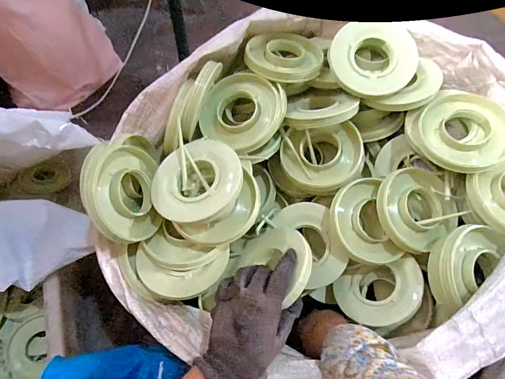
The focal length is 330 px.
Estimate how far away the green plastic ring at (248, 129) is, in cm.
51.3
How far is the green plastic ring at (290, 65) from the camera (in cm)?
54.4
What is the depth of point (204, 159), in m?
0.450
